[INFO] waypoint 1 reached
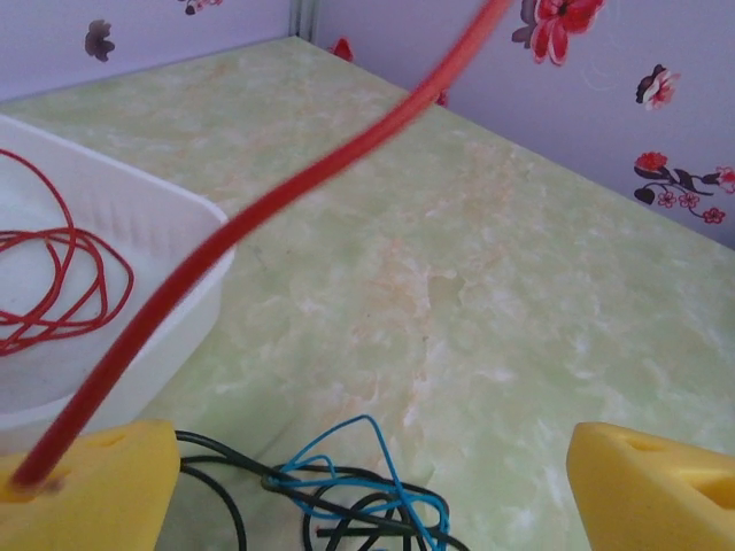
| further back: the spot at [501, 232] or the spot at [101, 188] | The spot at [501, 232] |
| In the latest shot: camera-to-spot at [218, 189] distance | 15 inches |
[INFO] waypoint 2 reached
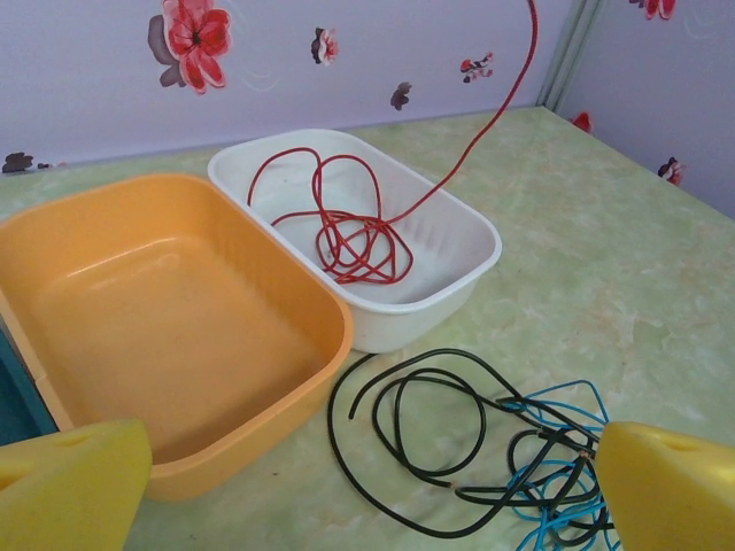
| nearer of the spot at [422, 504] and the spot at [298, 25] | The spot at [422, 504] |
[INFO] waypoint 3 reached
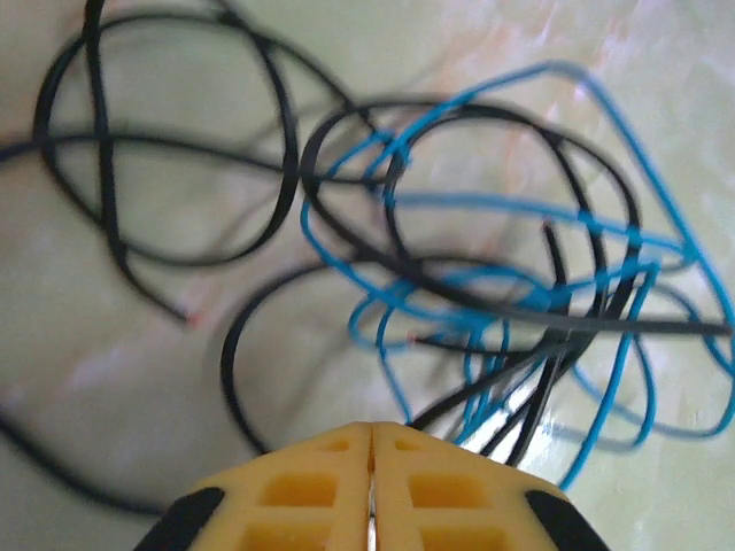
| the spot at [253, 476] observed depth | 3 inches |
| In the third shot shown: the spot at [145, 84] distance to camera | 5 inches |
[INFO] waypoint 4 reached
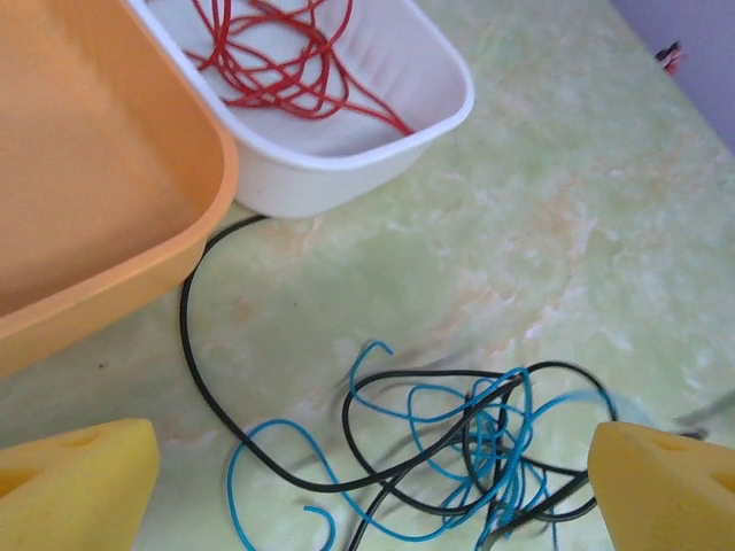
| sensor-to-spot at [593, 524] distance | 9 inches |
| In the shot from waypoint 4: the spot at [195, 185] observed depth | 9 inches |
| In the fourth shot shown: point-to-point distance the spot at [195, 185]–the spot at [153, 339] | 3 inches |
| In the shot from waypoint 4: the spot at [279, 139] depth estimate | 11 inches |
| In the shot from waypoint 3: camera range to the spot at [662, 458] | 6 inches |
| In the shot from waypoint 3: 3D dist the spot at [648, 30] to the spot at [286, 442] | 8 inches |
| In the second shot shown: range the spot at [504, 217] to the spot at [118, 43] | 18 inches |
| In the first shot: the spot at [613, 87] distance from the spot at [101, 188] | 21 inches |
